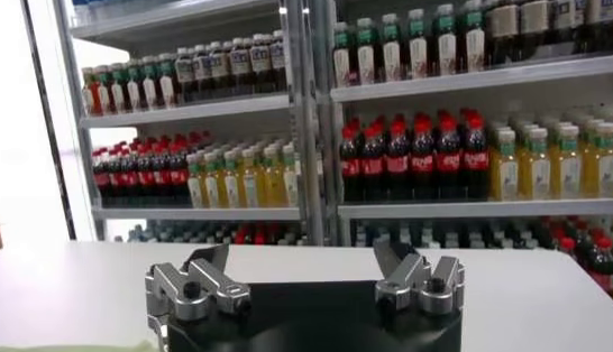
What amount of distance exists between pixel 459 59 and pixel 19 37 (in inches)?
99.39

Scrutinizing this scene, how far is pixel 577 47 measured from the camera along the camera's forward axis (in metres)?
0.970

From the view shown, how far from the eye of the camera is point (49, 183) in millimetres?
2388

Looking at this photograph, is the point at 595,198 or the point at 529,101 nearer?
the point at 595,198

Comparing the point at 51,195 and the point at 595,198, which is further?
the point at 51,195

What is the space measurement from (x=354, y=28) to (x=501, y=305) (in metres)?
0.878

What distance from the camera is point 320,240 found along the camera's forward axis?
43.21 inches

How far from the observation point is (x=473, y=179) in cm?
105.2

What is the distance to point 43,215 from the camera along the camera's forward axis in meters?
2.470

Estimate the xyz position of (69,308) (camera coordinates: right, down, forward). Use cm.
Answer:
(-36.7, 20.5, 56.1)

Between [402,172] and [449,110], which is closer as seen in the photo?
[402,172]

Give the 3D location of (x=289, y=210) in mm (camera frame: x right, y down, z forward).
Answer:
(-56, 107, 1177)

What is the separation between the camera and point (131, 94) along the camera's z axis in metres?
1.329

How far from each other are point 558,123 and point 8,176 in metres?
3.102

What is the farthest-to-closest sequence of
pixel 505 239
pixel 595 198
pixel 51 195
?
pixel 51 195, pixel 505 239, pixel 595 198

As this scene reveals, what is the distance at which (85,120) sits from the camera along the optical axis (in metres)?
1.372

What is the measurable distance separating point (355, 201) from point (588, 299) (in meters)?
0.720

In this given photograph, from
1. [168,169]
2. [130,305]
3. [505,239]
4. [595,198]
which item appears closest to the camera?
[130,305]

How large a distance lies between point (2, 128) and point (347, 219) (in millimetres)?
2508

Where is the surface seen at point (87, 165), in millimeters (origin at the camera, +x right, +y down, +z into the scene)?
(-1341, -65, 2210)

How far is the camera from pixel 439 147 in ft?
3.476

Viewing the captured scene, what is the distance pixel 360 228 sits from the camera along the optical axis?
4.337ft

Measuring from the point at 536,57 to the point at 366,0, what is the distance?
1.848ft
